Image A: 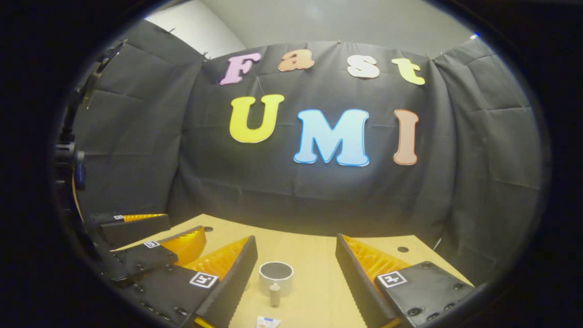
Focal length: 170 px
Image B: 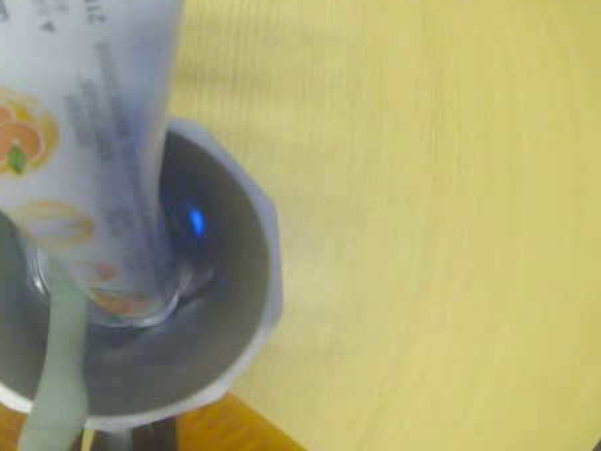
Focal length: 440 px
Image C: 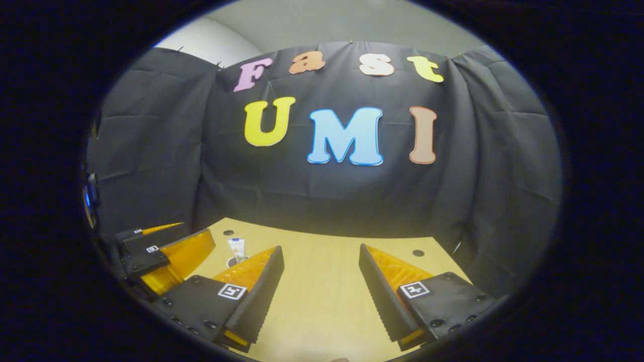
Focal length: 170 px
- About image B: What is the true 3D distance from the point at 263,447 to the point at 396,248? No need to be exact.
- about 143 mm
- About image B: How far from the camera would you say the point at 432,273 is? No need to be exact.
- about 225 mm
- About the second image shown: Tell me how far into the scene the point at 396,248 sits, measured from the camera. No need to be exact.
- about 218 mm
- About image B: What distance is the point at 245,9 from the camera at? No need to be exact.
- about 199 mm
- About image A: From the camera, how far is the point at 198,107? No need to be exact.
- about 959 mm
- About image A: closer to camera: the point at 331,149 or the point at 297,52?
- the point at 331,149
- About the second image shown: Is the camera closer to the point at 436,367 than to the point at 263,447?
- no
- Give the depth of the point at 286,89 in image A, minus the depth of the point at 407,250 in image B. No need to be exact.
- 629 mm
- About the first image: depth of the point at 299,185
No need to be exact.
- about 765 mm
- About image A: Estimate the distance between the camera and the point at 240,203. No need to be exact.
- about 837 mm
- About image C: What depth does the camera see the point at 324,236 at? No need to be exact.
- about 694 mm
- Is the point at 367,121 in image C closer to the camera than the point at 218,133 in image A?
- yes
